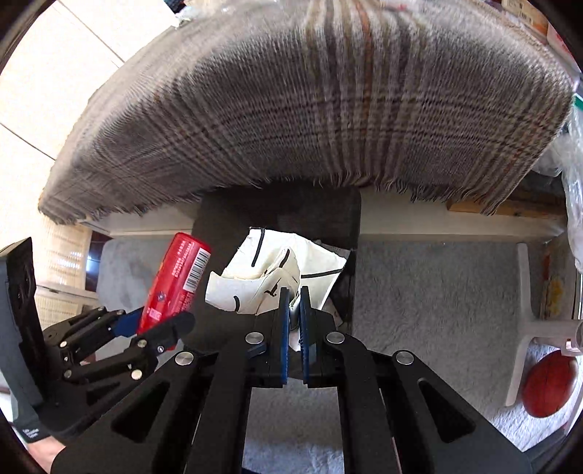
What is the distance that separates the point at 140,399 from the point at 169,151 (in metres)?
0.17

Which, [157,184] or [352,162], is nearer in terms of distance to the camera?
[352,162]

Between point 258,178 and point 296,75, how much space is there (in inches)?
5.05

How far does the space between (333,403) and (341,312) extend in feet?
0.99

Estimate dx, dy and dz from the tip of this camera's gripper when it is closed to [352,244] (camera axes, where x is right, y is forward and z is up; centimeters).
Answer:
(5.3, 6.4, 3.2)

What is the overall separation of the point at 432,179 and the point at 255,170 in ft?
0.49

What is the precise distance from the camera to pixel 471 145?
0.330 feet

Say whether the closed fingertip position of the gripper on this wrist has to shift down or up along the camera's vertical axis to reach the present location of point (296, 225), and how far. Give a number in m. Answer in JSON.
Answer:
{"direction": "up", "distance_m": 0.051}

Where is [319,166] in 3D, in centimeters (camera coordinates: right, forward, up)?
(2.3, 17.4, 5.9)

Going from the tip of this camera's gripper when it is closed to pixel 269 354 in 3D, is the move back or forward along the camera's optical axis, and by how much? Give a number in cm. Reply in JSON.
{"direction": "back", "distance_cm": 5.9}

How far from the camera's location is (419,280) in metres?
0.36

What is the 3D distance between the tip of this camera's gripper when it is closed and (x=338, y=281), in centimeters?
7.1

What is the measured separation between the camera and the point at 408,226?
35.1 centimetres

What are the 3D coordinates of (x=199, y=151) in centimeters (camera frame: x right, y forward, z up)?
(-7.2, 15.6, 7.0)

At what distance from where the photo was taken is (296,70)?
8.4 centimetres

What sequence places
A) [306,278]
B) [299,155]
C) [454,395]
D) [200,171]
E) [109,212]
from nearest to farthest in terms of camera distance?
1. [454,395]
2. [306,278]
3. [299,155]
4. [200,171]
5. [109,212]

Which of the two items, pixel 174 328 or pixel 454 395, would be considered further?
pixel 174 328

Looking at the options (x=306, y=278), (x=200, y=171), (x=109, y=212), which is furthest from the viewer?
(x=109, y=212)

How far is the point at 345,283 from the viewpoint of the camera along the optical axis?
18.6 cm

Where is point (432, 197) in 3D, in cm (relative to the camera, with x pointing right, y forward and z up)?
(13.1, 17.6, 4.0)

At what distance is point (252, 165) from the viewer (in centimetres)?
18.1

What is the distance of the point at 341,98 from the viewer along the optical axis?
0.10 m

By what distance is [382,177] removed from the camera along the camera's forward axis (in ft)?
0.57

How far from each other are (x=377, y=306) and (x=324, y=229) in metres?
0.25

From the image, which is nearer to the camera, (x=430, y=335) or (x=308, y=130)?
(x=308, y=130)

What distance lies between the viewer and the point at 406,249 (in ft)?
1.25

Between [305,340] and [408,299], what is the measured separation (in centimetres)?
35.8
